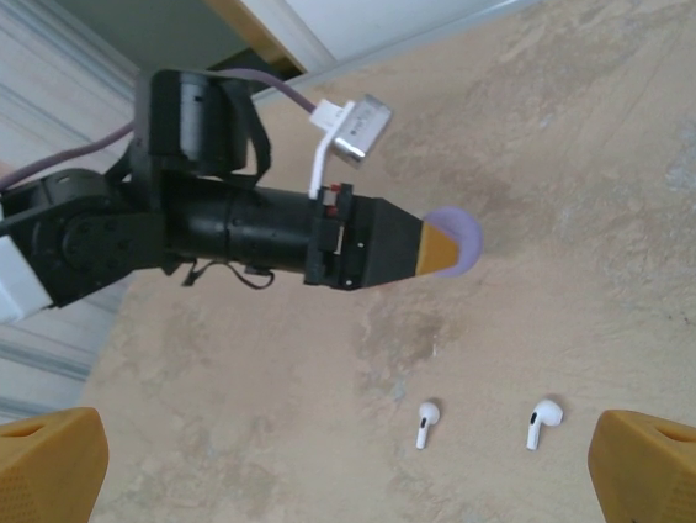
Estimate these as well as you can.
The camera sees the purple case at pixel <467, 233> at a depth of thirty-four centimetres.
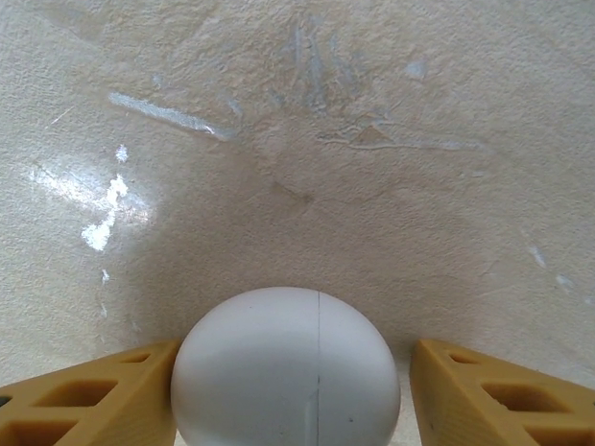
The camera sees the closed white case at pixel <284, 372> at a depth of seven centimetres.
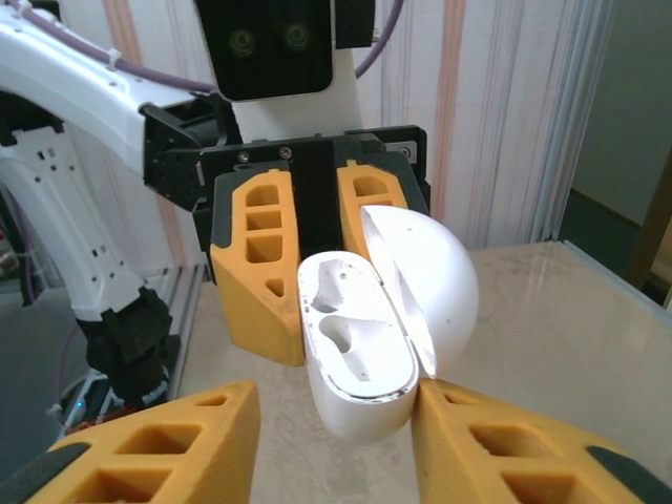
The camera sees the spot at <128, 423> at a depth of seven centimetres.
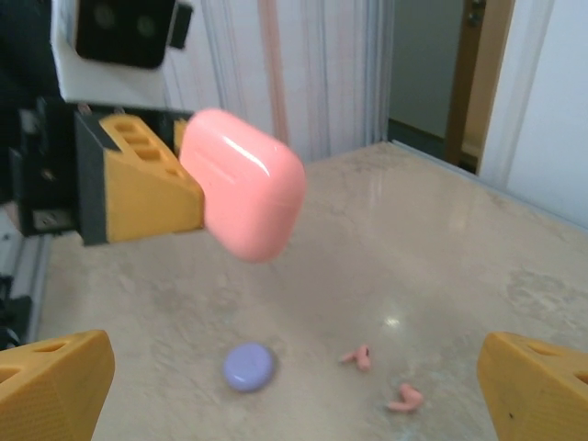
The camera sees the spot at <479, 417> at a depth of thirty-one centimetres.
